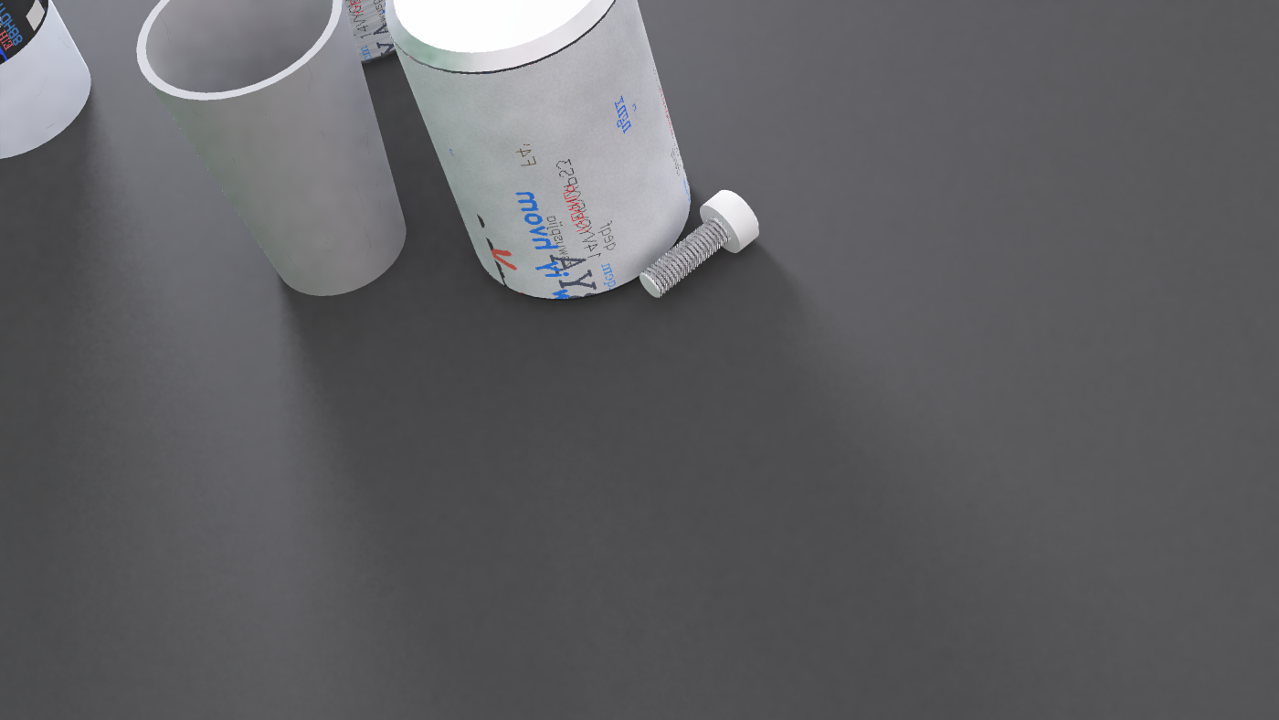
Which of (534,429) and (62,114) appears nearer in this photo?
(534,429)

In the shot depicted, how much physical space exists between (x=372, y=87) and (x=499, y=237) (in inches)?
5.30

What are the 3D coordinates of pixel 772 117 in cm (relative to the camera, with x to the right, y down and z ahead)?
(4.5, -8.2, 76.9)

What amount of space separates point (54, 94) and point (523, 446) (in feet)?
0.84

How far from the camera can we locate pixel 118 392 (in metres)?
0.75

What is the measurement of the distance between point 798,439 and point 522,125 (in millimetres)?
125

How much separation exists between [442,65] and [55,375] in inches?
7.76

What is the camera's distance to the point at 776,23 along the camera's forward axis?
79.8 cm

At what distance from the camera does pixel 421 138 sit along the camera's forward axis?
79.9 cm

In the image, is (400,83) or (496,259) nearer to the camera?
(496,259)

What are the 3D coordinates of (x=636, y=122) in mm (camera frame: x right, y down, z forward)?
(-1, -72, 691)

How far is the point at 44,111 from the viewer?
32.83 inches

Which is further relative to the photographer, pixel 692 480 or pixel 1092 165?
pixel 1092 165

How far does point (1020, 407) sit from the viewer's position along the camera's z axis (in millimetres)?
669

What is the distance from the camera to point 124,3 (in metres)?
0.89

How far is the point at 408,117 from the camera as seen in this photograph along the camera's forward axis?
80.8 centimetres

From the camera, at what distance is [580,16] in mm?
655

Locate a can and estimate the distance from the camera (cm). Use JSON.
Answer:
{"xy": [548, 136], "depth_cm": 67.4}
